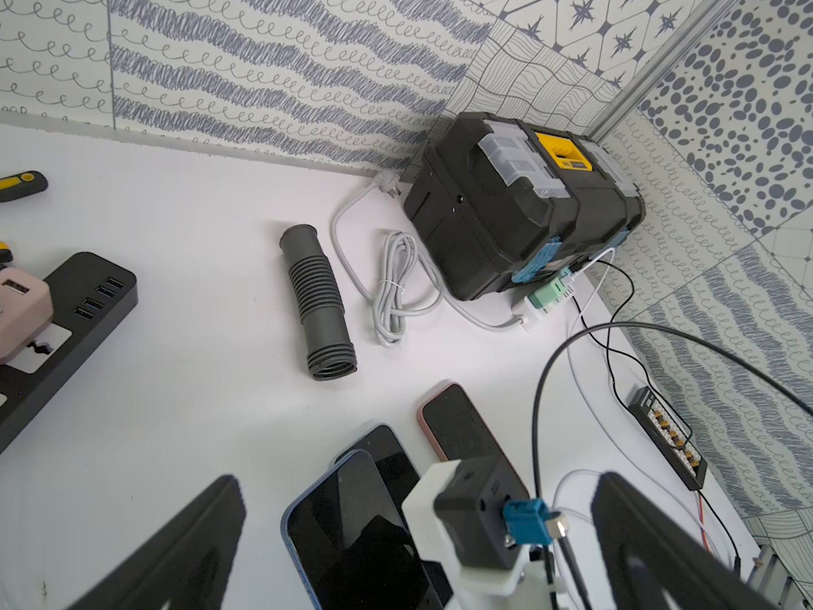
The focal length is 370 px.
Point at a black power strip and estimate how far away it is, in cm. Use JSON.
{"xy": [646, 405], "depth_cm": 62.4}
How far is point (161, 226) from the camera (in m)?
0.386
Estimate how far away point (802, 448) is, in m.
0.581
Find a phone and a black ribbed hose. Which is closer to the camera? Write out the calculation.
Phone: at (346, 537), depth: about 30.9 cm
Black ribbed hose: at (331, 352), depth: about 36.0 cm
Depths: 30.9 < 36.0
Closer to the camera: phone
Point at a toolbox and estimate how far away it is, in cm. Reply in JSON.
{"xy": [523, 199], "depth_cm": 44.6}
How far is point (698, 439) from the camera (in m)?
0.691
